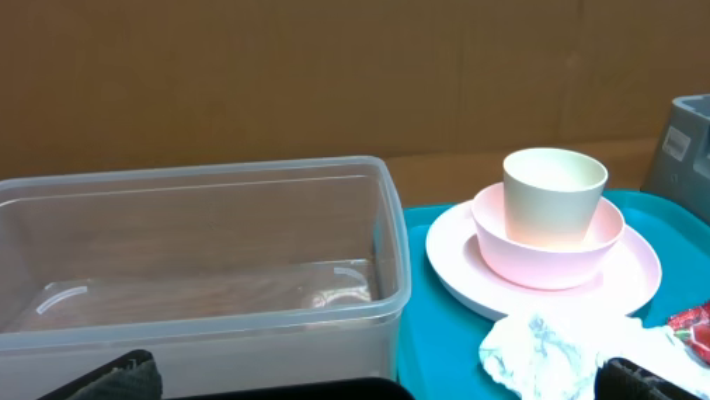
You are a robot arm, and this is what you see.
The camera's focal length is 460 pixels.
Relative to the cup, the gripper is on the left.
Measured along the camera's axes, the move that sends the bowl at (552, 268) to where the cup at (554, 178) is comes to 0 inches right, 3 inches up and 1 inch forward.
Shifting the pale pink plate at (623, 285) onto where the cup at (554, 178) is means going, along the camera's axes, 2 inches left, 3 inches up and 1 inch forward.
